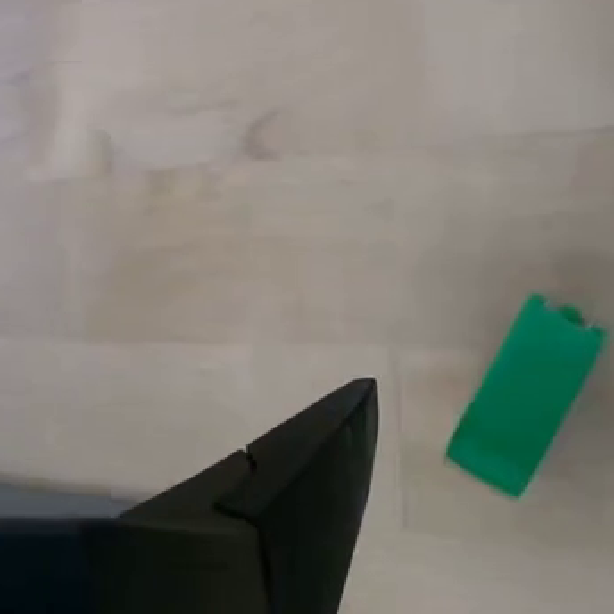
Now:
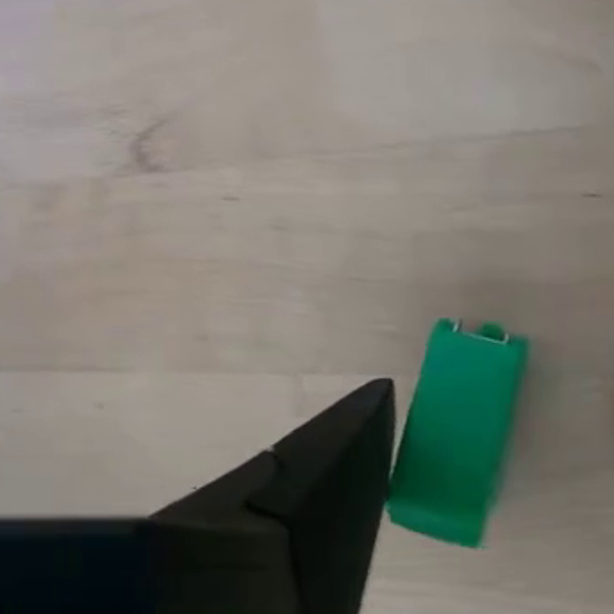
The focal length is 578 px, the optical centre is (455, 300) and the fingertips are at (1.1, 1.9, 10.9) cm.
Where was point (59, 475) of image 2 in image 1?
[156, 438]
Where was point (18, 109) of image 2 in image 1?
[140, 102]
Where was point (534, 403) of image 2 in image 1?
[610, 377]
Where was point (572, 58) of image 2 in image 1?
out of view
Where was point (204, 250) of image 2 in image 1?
[307, 232]
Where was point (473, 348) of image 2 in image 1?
[553, 329]
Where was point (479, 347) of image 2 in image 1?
[558, 328]
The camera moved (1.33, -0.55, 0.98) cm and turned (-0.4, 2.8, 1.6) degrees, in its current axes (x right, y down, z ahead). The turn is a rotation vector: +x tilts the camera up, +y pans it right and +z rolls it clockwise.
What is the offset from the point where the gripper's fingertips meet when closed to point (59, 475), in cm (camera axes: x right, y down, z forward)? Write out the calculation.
Same point in image 1: (156, 438)
Lens distortion: small
With the camera's turn undone = (156, 438) rotated by (0.4, -2.8, -1.6) degrees = (124, 446)
Parallax in x = 124 - 59 = 65 px
Pixels from centre = 124 - 455 = -331 px
Depth = (focal length · move right - pixels from centre · move ahead) / parallax = (578 · 1.33 - (-331) · 0.98) / 65 = (768.74 - (-324.38)) / 65 = 1093.12 / 65 = 16.8 cm
Right of the camera = (x - centre x) · depth / focal length = (59 - 455) · 16.8 / 578 = -11.5 cm
Down from the camera = (y - centre y) · depth / focal length = (475 - 300) · 16.8 / 578 = 5.1 cm
Offset = (right, down, depth) - fingertips = (-11.5, 5.1, 16.8) - (1.1, 1.9, 10.9) = (-12.6, 3.2, 5.9) cm
Between the fingers? no
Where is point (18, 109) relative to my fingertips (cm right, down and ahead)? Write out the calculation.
Same point in image 1: (140, 102)
Lens distortion: small
With the camera's turn undone = (140, 102) rotated by (0.4, -2.8, -1.6) degrees = (96, 101)
Parallax in x = 96 - 18 = 78 px
Pixels from centre = 96 - 455 = -359 px
Depth = (focal length · move right - pixels from centre · move ahead) / parallax = (578 · 1.33 - (-359) · 0.98) / 78 = (768.74 - (-351.82)) / 78 = 1120.56 / 78 = 14.4 cm
Right of the camera = (x - centre x) · depth / focal length = (18 - 455) · 14.4 / 578 = -10.9 cm
Down from the camera = (y - centre y) · depth / focal length = (109 - 300) · 14.4 / 578 = -4.8 cm
Offset = (right, down, depth) - fingertips = (-10.9, -4.8, 14.4) - (1.1, 1.9, 10.9) = (-12.0, -6.7, 3.5) cm
Between the fingers? no
